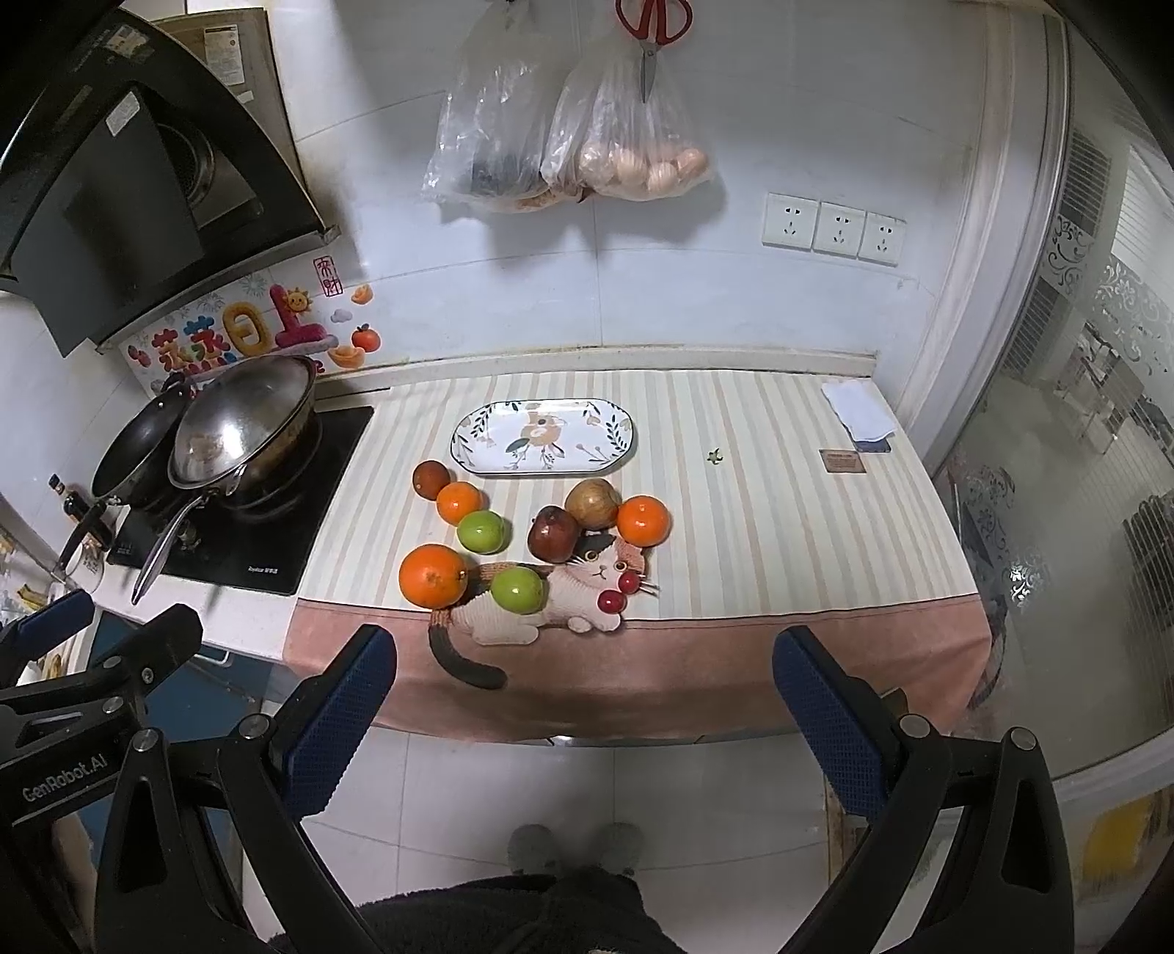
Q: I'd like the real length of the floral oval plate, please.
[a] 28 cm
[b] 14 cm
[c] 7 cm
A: a
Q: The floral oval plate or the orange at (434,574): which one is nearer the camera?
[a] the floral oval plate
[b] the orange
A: b
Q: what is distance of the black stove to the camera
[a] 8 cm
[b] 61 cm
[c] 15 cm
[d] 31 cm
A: b
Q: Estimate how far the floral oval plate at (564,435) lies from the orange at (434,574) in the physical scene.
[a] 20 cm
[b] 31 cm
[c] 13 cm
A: b
